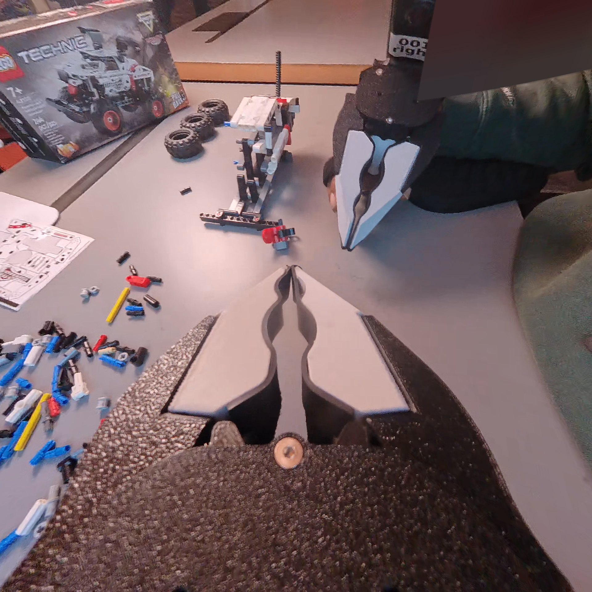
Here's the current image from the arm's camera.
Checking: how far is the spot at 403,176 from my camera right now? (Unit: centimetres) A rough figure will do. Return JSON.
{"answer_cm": 21}
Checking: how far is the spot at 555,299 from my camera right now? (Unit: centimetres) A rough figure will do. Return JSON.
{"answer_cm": 19}
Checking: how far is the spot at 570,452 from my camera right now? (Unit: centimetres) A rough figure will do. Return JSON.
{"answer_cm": 17}
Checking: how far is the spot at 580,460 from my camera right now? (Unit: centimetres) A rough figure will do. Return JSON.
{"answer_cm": 16}
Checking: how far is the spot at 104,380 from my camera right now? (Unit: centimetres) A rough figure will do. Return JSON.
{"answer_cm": 21}
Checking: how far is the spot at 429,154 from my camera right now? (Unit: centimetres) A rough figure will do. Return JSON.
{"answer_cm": 21}
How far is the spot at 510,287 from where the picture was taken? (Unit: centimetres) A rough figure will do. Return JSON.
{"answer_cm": 24}
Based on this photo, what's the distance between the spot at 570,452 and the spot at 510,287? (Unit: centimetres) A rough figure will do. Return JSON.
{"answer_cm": 14}
